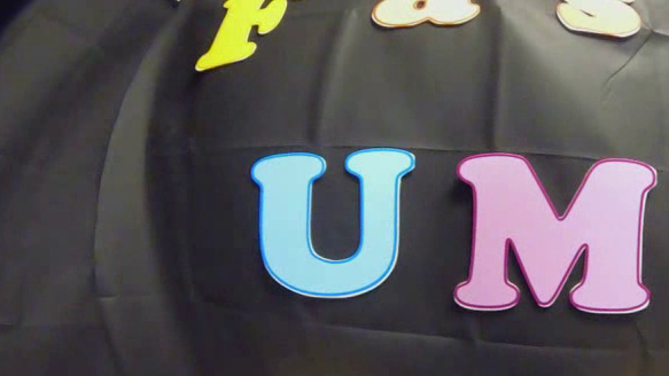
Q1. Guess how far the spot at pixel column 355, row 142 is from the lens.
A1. 0.838 m

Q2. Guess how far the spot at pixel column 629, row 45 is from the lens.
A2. 0.680 m

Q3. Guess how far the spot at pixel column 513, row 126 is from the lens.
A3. 0.729 m

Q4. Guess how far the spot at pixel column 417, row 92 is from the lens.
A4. 0.821 m

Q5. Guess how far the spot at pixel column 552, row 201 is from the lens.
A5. 0.666 m

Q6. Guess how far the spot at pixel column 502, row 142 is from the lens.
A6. 0.730 m

